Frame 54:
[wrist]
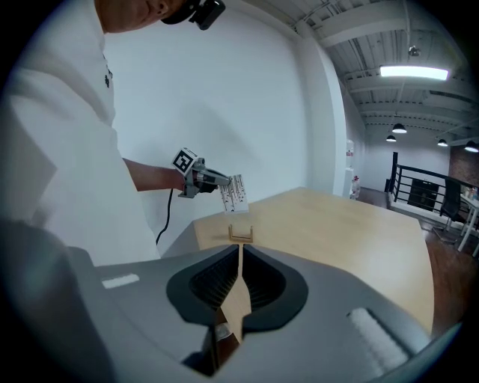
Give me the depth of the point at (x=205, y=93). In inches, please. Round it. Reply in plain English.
Seen from the camera, the point at (x=205, y=93) lies at a depth of 20 inches.

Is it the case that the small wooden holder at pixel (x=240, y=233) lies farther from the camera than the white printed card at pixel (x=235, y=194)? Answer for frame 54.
yes

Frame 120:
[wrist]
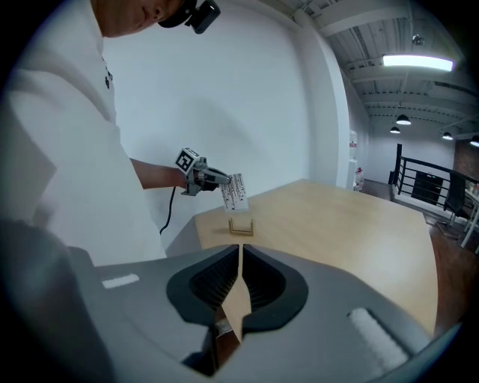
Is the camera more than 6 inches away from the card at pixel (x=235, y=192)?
yes

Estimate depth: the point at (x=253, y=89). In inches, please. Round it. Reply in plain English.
From the viewpoint of this photo, the point at (x=253, y=89) is 23 inches away.

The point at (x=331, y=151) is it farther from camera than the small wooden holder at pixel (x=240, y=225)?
yes

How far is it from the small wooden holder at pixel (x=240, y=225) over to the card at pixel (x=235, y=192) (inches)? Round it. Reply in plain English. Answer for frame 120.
The straight-line distance between the small wooden holder at pixel (x=240, y=225) and the card at pixel (x=235, y=192) is 7 inches.

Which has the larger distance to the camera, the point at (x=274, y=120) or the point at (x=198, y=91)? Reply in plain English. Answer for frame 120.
Comparing the point at (x=198, y=91) and the point at (x=274, y=120), the more distant object is the point at (x=274, y=120).

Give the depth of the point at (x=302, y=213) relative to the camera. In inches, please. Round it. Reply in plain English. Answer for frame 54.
The point at (x=302, y=213) sits 23 inches from the camera.

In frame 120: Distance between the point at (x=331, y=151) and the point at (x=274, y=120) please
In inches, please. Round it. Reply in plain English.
The vector from the point at (x=331, y=151) to the point at (x=274, y=120) has a length of 27 inches.

